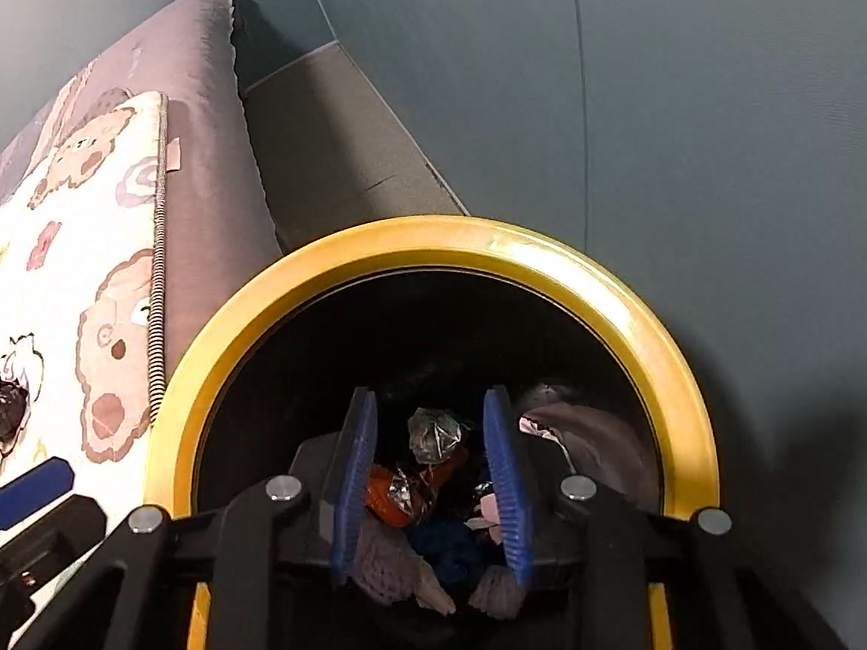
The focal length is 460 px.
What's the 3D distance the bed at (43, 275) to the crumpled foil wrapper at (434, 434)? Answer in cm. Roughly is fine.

Looks like 48 centimeters.

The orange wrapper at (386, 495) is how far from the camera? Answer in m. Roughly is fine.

Close to 0.32 meters.

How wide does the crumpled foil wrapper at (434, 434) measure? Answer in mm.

48 millimeters or so.

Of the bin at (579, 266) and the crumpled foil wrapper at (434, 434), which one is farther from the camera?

I'd go with the crumpled foil wrapper.

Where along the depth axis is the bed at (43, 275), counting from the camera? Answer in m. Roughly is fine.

The camera is 0.40 meters from the bed at (43, 275).

